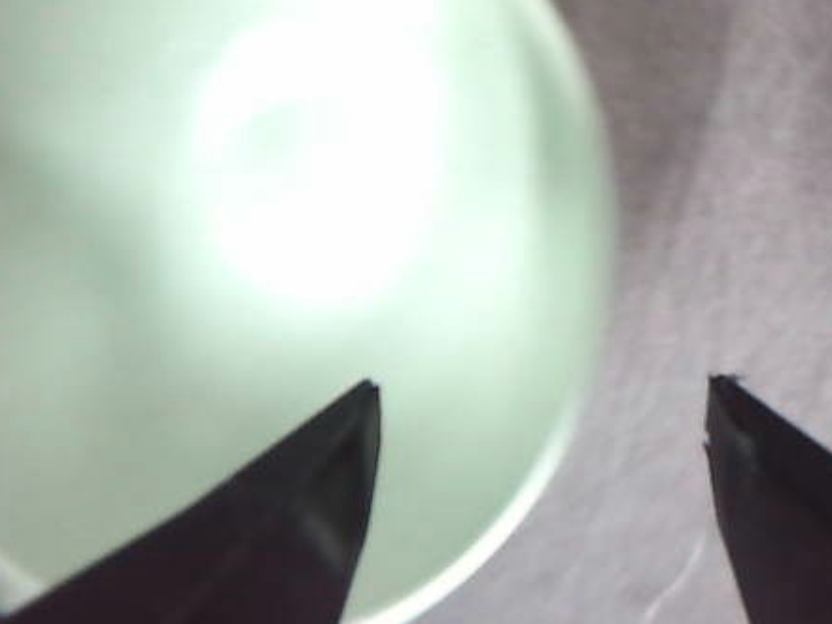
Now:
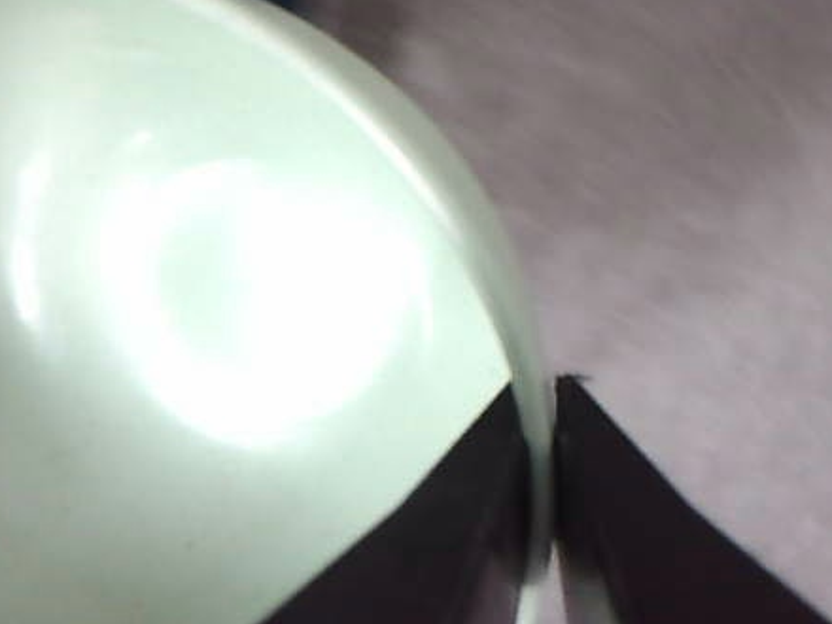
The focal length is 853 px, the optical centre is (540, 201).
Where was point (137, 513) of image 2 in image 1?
out of view
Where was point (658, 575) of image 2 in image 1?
on the gripper
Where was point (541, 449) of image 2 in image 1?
on the gripper
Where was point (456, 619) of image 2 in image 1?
on the gripper
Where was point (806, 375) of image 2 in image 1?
[655, 357]
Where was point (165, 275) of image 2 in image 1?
out of view
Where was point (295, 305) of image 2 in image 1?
out of view
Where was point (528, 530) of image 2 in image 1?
on the gripper
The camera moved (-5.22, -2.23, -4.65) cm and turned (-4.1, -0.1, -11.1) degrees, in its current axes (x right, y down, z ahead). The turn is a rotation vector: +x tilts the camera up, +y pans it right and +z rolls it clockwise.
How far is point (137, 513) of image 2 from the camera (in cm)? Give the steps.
Match in image 1: out of view, so can't triangulate
Depth ~ 15.7 cm
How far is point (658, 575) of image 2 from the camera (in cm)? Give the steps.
Match in image 1: it moves with the camera, so can't triangulate
Depth ~ 7.5 cm
